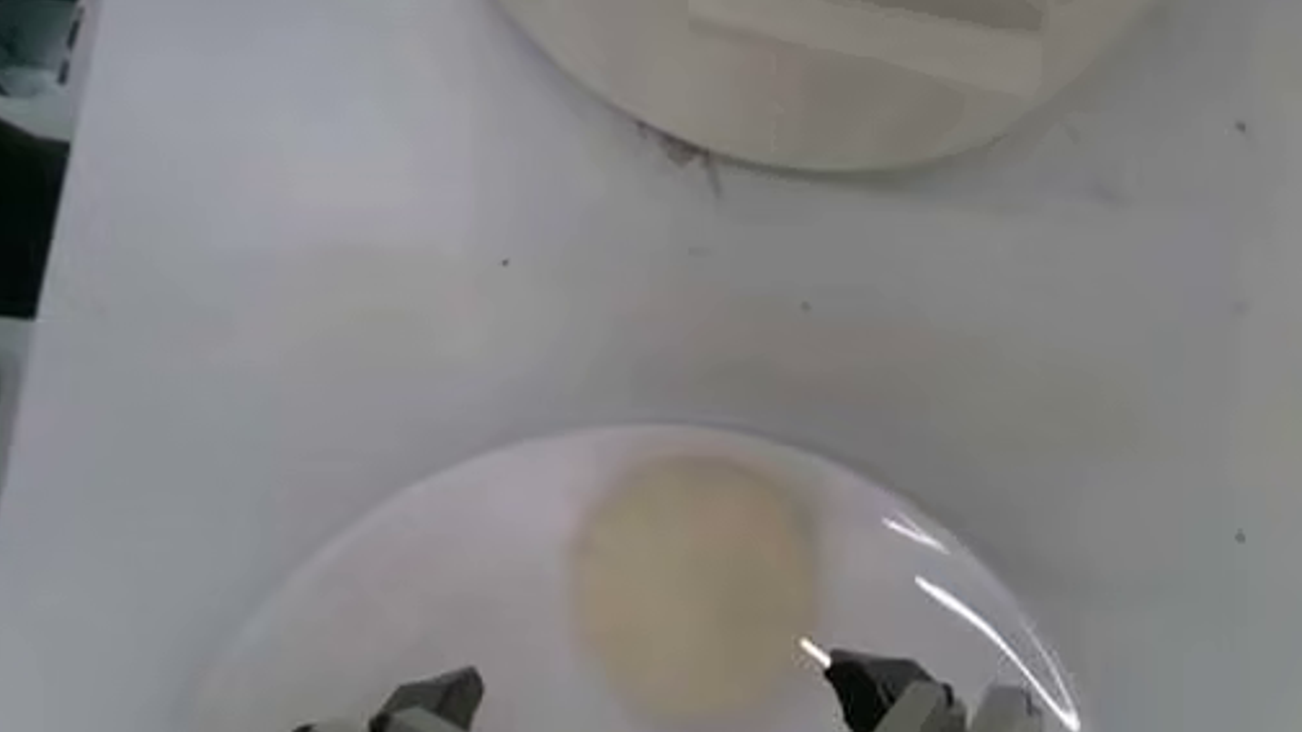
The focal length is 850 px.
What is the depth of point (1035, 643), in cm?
31.2
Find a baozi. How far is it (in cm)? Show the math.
Pixel: (689, 586)
Endpoints: (694, 457), (694, 720)
Span in the image = 720 - 457 = 263 px
Real span: about 9.1 cm
Depth = focal length * real span / span in the image = 850 * 9.1 / 263 = 29.4 cm
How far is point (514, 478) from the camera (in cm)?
28.9
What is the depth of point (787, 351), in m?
0.319
